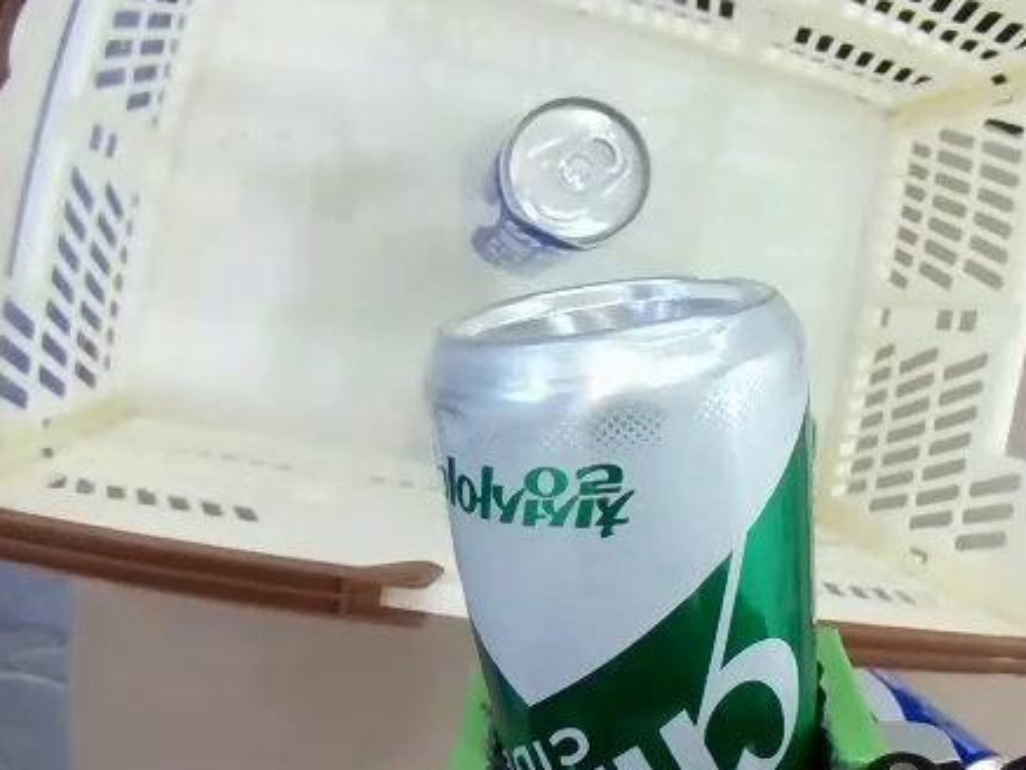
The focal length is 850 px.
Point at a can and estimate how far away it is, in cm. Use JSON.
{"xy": [623, 423], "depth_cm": 9.2}
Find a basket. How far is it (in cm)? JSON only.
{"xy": [235, 102], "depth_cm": 35.2}
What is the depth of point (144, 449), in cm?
31.1
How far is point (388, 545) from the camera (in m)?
0.24
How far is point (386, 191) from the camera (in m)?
0.38
